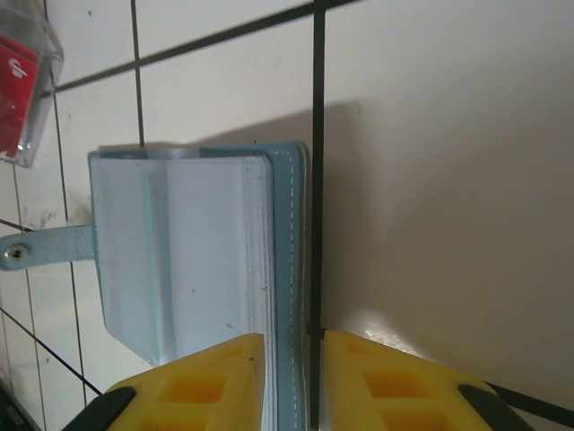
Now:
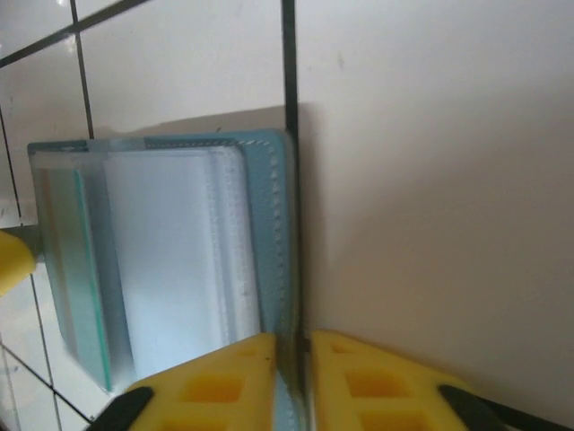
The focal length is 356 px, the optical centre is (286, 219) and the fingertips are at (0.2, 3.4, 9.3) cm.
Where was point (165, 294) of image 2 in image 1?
[205, 288]
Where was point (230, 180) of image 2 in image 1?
[259, 186]
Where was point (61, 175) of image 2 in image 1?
[120, 180]
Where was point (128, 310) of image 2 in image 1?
[175, 298]
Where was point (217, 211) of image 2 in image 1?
[249, 213]
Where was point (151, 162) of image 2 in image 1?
[200, 169]
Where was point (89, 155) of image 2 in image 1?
[148, 163]
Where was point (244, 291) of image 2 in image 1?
[264, 286]
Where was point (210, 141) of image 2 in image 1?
[247, 151]
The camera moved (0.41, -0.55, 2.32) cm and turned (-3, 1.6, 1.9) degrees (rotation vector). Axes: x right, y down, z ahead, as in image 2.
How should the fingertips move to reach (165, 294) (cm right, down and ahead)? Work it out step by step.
Match in image 1: (205, 288)
Lens distortion: small
With the camera's turn undone = (205, 288) rotated by (3, -1.6, -1.9) degrees = (197, 272)
Parallax in x = 197 - 165 = 32 px
Pixels from centre = 197 - 286 = -89 px
Depth = (focal length × move right - pixels from centre × move ahead) / parallax = (356 × 0.41 - (-89) × 2.32) / 32 = (145.96 - (-206.48)) / 32 = 352.44 / 32 = 11.0 cm
Right of the camera = (x - centre x) × depth / focal length = (165 - 286) × 11.0 / 356 = -3.7 cm
Down from the camera = (y - centre y) × depth / focal length = (294 - 219) × 11.0 / 356 = 2.3 cm
Offset = (right, down, depth) - fingertips = (-3.7, 2.3, 11.0) - (0.2, 3.4, 9.3) = (-3.9, -1.1, 1.7) cm
Would closing now pinch that exact spot? no
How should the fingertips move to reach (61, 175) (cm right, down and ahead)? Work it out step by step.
Match in image 1: (120, 180)
Lens distortion: small
With the camera's turn undone = (120, 180) rotated by (3, -1.6, -1.9) degrees = (105, 166)
Parallax in x = 105 - 61 = 44 px
Pixels from centre = 105 - 286 = -181 px
Depth = (focal length × move right - pixels from centre × move ahead) / parallax = (356 × 0.41 - (-181) × 2.32) / 44 = (145.96 - (-419.92)) / 44 = 565.88 / 44 = 12.9 cm
Right of the camera = (x - centre x) × depth / focal length = (61 - 286) × 12.9 / 356 = -8.2 cm
Down from the camera = (y - centre y) × depth / focal length = (175 - 219) × 12.9 / 356 = -1.6 cm
Offset = (right, down, depth) - fingertips = (-8.2, -1.6, 12.9) - (0.2, 3.4, 9.3) = (-8.4, -5.0, 3.6) cm
Would closing now pinch that exact spot? no
